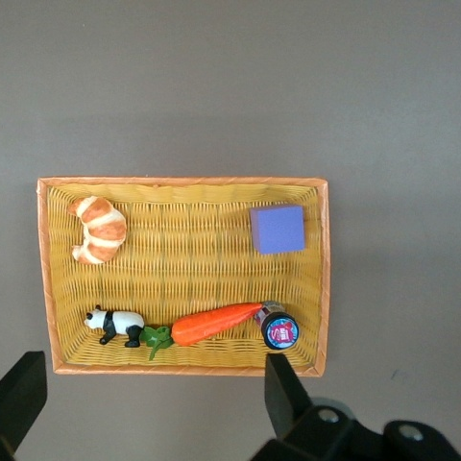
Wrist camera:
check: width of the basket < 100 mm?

No

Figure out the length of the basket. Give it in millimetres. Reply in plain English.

The true length of the basket, not its pixel size, is 397 mm.

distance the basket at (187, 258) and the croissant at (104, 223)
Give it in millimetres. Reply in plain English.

Going straight from the basket at (187, 258) to the croissant at (104, 223) covers 140 mm.

